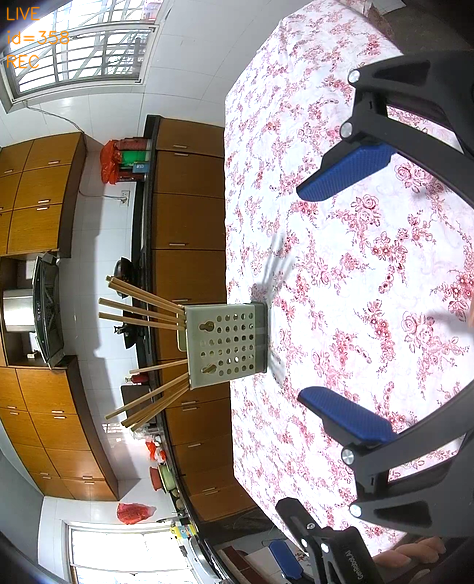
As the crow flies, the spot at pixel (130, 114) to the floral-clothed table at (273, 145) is 1.77 m.
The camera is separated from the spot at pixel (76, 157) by 1.32 m.
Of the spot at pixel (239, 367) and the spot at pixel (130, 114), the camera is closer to the spot at pixel (239, 367).
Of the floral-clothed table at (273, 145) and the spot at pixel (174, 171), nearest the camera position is the floral-clothed table at (273, 145).
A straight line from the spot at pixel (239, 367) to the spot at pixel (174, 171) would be 1.57 m long.
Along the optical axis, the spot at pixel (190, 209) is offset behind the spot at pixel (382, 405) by 1.34 m.
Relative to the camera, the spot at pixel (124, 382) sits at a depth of 1.81 m.
